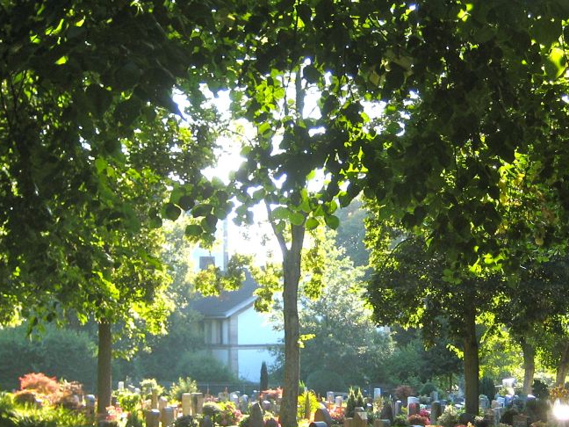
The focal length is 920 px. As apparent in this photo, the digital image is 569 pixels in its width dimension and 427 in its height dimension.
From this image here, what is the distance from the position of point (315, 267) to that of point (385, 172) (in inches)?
918

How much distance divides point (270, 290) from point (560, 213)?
2309cm

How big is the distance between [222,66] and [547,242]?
151 inches

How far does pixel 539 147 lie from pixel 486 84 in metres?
1.81

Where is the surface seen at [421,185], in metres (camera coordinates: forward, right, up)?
(7.09, 1.06, 0.21)

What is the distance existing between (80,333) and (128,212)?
4637 cm

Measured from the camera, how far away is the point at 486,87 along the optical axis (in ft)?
22.8

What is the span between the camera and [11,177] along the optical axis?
9.60 metres

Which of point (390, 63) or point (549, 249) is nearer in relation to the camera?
point (390, 63)

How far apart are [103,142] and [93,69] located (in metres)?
2.18

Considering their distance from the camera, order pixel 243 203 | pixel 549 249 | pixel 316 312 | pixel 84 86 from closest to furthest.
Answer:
pixel 84 86, pixel 243 203, pixel 549 249, pixel 316 312

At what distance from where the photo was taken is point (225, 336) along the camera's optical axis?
68729 mm

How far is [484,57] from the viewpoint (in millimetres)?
6816

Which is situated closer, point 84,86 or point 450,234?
point 84,86

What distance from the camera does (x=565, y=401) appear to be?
32688 mm

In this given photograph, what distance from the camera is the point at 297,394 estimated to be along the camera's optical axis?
27722 mm

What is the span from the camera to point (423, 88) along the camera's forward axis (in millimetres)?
7424

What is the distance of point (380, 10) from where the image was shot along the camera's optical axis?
6.78 metres

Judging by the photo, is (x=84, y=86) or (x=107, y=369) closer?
(x=84, y=86)

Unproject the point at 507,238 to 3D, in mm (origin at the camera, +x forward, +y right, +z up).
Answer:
(9332, 2279, -255)

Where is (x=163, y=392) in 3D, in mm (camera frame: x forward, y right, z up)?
(45110, -5894, -8739)

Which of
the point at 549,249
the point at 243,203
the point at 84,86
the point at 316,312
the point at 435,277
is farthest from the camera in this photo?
the point at 316,312

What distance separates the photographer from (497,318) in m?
27.1
